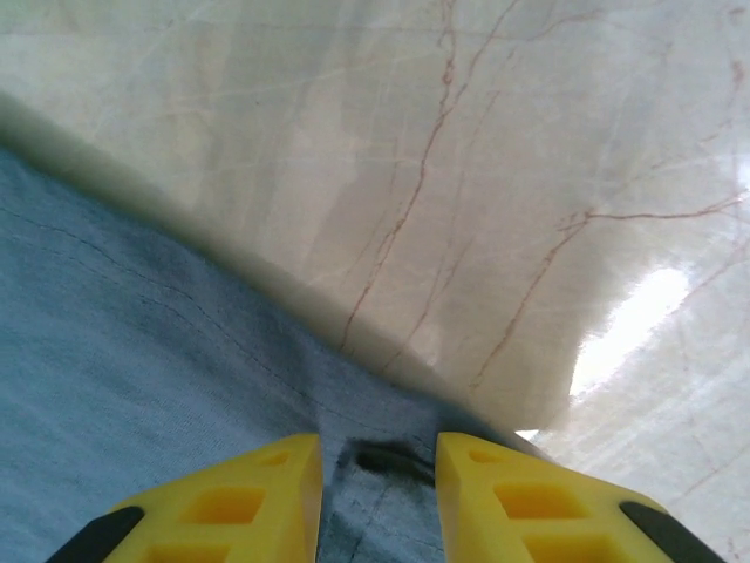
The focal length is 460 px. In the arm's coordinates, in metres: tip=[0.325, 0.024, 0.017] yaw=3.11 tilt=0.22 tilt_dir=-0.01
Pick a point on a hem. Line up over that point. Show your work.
Hem: pixel (264, 314)
Going straight down, the gripper lands at: (376, 456)
Gap right in the picture ~ -0.022 m
Gap up in the picture ~ 0.029 m
Picture right, in the arm's axes = (cos(yaw), sin(yaw)) = (cos(3.11), sin(3.11)) = (-1.000, 0.032)
Picture up, in the arm's axes = (-sin(yaw), cos(yaw)) = (-0.032, -1.000)
Move = gap right * picture right + gap up * picture up = -0.022 * (-1.000, 0.032) + 0.029 * (-0.032, -1.000) = (0.021, -0.030) m
New position = tip + move = (0.325, 0.024) + (0.021, -0.030) = (0.346, -0.006) m
Distance to move = sqrt(0.021**2 + (-0.030)**2) = 0.037 m
Lined up already (within 0.02 m)? 0.037 >= 0.02, so no
